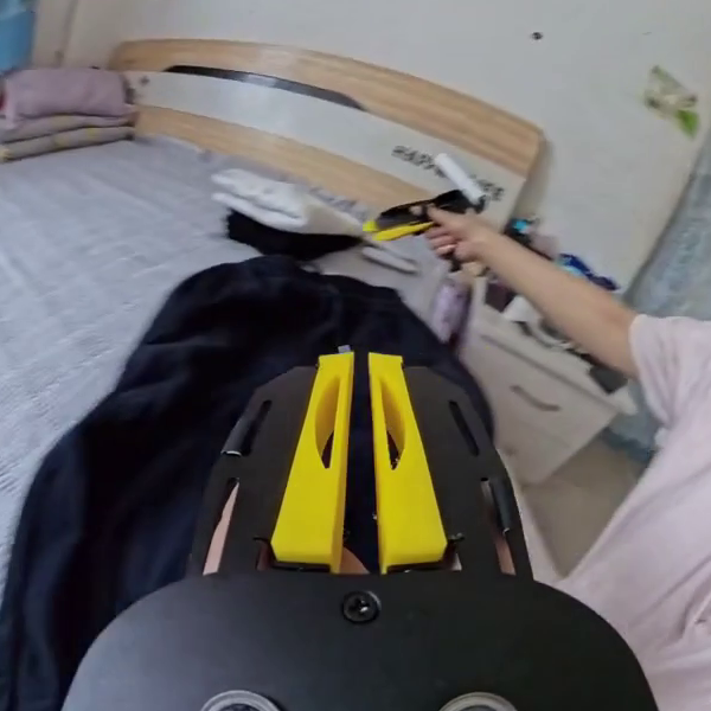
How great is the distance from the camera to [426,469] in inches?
3.07

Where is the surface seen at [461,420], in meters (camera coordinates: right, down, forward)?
(0.031, 0.019, 0.093)

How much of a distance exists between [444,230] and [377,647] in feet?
1.701

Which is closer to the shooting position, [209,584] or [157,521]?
[209,584]

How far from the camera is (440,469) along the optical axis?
78 millimetres

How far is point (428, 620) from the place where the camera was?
0.145 ft

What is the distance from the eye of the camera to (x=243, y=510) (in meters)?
0.069

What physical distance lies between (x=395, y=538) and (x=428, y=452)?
0.083 ft

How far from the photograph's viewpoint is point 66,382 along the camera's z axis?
319 mm

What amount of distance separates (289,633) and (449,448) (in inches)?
2.27

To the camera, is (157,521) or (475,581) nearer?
(475,581)

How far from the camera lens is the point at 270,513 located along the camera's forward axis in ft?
0.224

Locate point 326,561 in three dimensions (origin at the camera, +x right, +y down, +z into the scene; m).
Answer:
(-0.006, 0.042, 0.060)

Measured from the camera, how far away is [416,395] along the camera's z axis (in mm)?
100

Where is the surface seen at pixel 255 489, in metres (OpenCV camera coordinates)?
(-0.024, 0.032, 0.073)

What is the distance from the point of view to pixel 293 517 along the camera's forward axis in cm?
6.8

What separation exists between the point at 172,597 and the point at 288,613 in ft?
0.071

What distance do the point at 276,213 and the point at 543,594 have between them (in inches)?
26.01

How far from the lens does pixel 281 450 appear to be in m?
0.083
